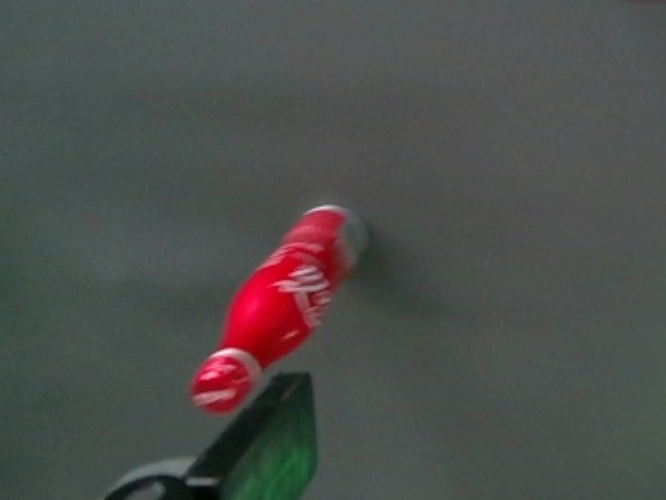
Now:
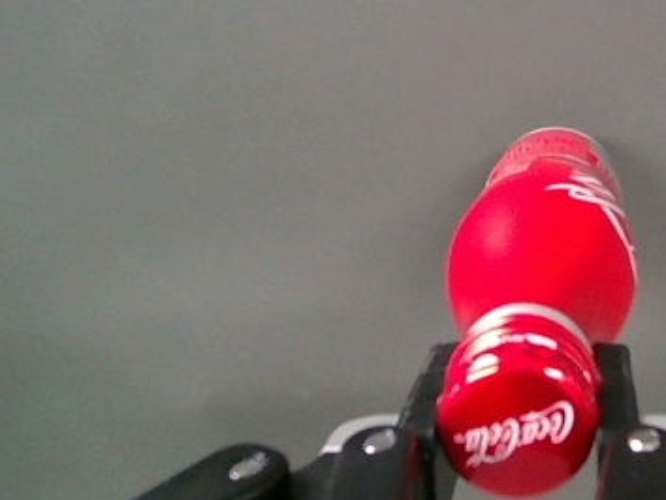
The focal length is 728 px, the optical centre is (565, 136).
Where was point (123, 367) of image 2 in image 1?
[52, 262]
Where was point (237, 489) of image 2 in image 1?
on the gripper
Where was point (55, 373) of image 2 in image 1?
[10, 260]
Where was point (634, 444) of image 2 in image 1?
on the gripper
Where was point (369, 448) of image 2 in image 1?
on the gripper
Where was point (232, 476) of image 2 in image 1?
on the gripper
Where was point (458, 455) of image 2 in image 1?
on the gripper
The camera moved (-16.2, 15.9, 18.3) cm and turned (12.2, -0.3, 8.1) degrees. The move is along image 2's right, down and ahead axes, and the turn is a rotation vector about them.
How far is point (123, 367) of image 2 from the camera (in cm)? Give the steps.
In image 1: (52, 262)
Lens distortion: too large to triangulate
Depth by eye: about 34.0 cm
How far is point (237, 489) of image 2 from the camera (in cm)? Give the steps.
In image 1: it moves with the camera, so can't triangulate
Depth by eye: about 9.9 cm
